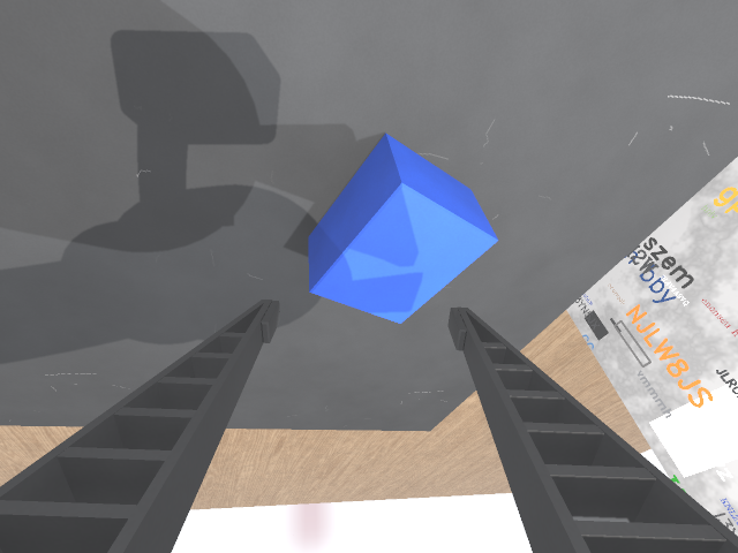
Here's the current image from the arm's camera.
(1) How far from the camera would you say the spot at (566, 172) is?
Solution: approx. 17.6 cm
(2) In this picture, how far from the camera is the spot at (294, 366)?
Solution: approx. 27.5 cm
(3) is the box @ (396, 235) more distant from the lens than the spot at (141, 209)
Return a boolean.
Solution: false
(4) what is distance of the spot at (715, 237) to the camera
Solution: approx. 48.4 cm
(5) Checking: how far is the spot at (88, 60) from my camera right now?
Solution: approx. 12.1 cm
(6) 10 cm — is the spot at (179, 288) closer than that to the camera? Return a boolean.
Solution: false
